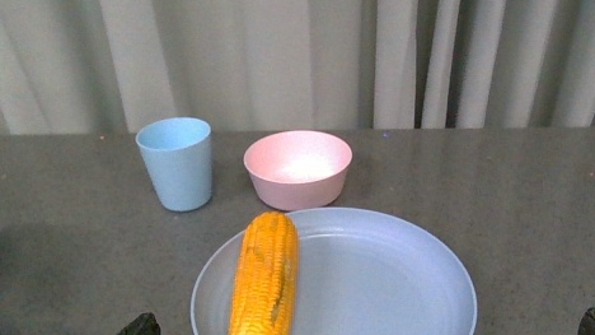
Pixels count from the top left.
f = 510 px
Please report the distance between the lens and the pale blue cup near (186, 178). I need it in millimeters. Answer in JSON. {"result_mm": 520}
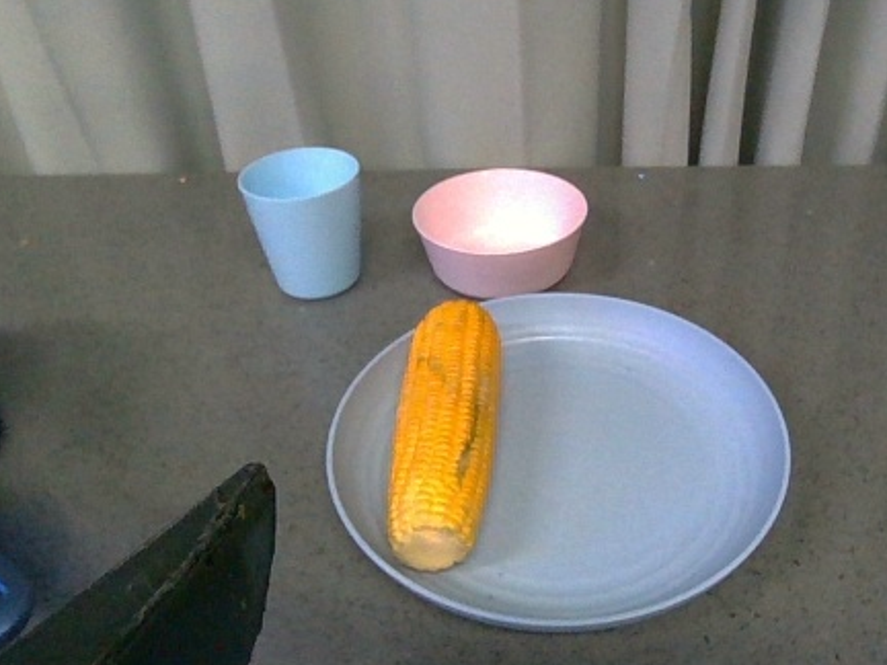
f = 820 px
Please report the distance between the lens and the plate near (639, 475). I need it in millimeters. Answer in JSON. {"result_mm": 405}
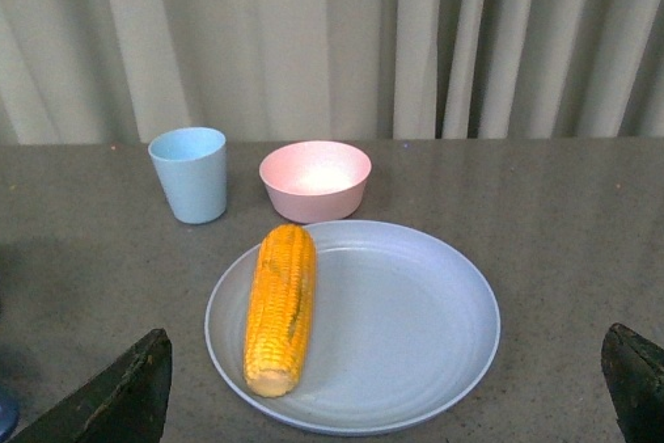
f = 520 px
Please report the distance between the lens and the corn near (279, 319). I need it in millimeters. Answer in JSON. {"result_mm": 366}
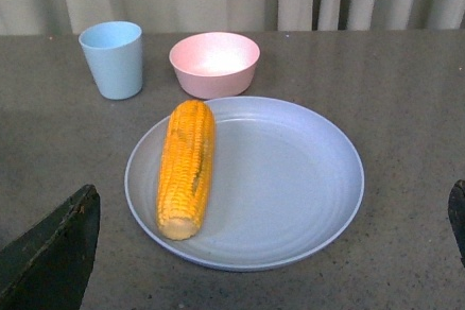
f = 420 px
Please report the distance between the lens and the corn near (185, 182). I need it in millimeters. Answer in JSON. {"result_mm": 361}
